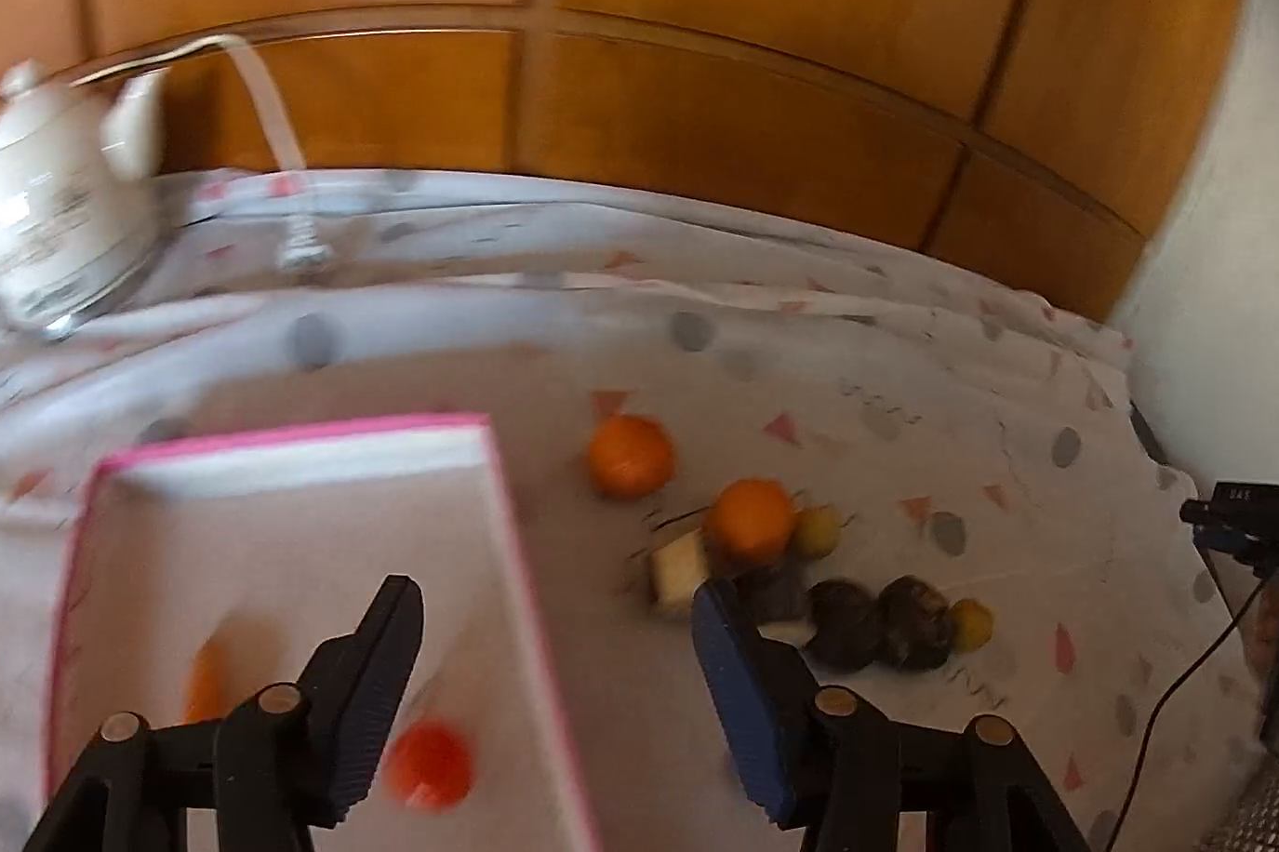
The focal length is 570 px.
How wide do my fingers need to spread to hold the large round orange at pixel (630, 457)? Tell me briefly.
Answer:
That'd be about 3.8 cm.
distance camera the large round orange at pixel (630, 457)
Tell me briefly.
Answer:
That's 24.9 cm.
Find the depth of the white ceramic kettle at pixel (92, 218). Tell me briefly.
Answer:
It's about 26.9 cm away.
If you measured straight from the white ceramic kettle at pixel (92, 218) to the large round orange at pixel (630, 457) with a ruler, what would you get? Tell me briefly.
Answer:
Close to 37.9 cm.
